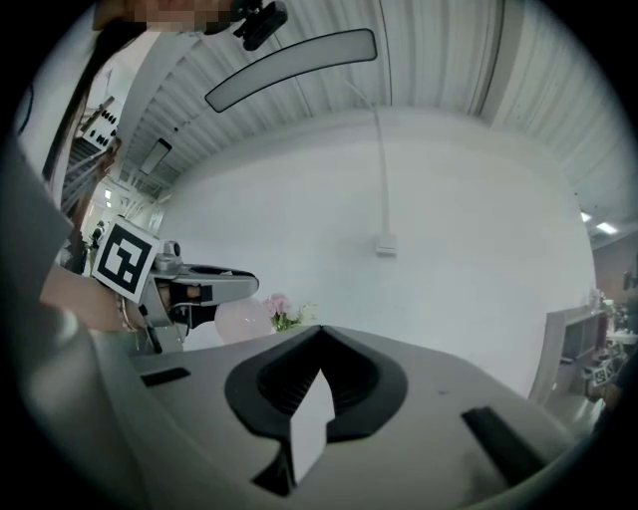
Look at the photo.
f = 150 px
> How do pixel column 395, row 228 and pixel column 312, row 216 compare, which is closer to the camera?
pixel column 395, row 228
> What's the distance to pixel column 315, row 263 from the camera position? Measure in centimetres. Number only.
74.0
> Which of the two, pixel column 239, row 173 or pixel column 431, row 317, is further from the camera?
pixel column 239, row 173
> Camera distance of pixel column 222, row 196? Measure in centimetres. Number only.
118.1
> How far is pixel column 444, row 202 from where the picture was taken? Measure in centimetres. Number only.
61.5
